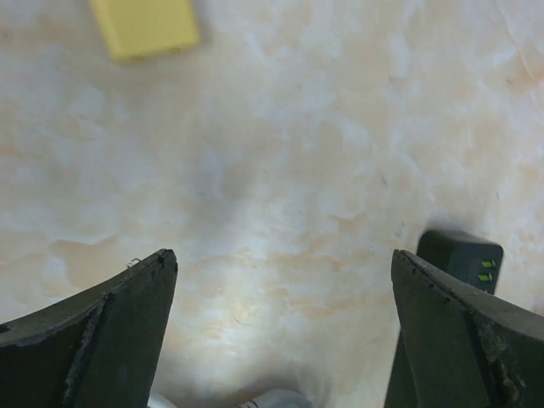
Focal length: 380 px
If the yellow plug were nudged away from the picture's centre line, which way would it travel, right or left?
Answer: left
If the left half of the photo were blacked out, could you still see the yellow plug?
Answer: no
